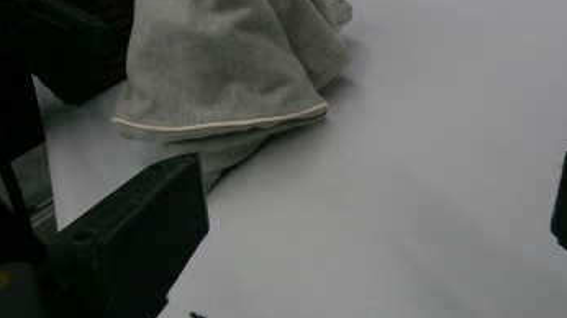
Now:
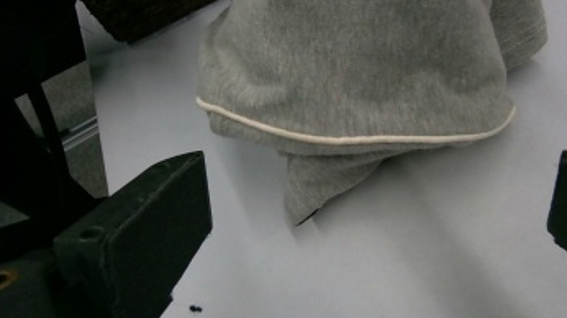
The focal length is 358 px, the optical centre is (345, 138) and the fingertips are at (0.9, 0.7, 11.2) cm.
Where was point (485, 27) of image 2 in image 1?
[263, 52]
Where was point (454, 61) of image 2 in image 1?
[249, 74]
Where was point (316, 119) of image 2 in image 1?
[169, 117]
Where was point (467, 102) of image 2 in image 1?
[267, 98]
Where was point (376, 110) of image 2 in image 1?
[208, 109]
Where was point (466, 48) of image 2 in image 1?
[250, 65]
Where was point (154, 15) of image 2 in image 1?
[96, 81]
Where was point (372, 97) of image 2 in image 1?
[205, 102]
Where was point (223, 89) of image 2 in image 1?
[125, 108]
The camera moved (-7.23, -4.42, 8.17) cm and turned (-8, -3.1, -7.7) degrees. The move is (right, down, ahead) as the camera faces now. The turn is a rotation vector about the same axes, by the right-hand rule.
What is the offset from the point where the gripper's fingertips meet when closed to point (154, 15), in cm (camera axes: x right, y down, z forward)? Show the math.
In image 1: (96, 81)
Lens distortion: small, but the parallax is too slight for a reliable depth
Estimated depth ≈ 28.9 cm
Right of the camera ≈ -15.5 cm
Down from the camera ≈ -10.1 cm
From the fingertips = (right, down, depth) − fingertips = (-15.5, -10.1, 28.9) − (0.9, 0.7, 11.2) = (-16.4, -10.8, 17.7) cm
Between the fingers? no
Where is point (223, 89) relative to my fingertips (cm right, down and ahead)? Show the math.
In image 1: (125, 108)
Lens distortion: small
Corrected for the turn = (125, 108) rotated by (8, 3.1, 7.7) degrees = (155, 30)
Parallax in x = 155 − 223 = -68 px
Pixels from centre = 155 − 345 = -190 px
Depth = (focal length × move right − pixels from centre × move ahead) ÷ parallax = (358 × (-7.23) − (-190) × 8.17) ÷ (-68) = (-2588.34 − (-1552.3)) ÷ (-68) = -1036.04 ÷ (-68) = 15.2 cm
Right of the camera = (x − centre x) × depth ÷ focal length = (223 − 345) × 15.2 ÷ 358 = -5.2 cm
Down from the camera = (y − centre y) × depth ÷ focal length = (89 − 138) × 15.2 ÷ 358 = -2.1 cm
From the fingertips = (right, down, depth) − fingertips = (-5.2, -2.1, 15.2) − (0.9, 0.7, 11.2) = (-6.1, -2.8, 4.0) cm
Between the fingers? no
